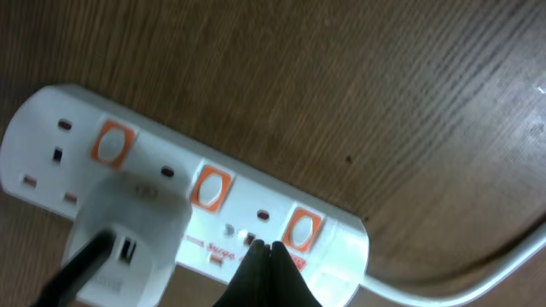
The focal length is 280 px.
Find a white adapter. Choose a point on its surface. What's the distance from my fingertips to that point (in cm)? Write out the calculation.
Where the fingertips would meet: at (270, 254), depth ≈ 9.5 cm
White adapter: at (130, 207), depth ≈ 11.7 cm
Forward = object depth - fingertip depth = 11.7 - 9.5 = 2.2 cm
Right of the fingertips ≈ -5.9 cm
Down from the fingertips ≈ -1.1 cm
Distance = √(forward² + right² + down²) = √(2.2² + (-5.9)² + (-1.1)²) = 6.4 cm
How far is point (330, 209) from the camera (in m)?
0.16
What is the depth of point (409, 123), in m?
0.16
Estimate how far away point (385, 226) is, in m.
0.18
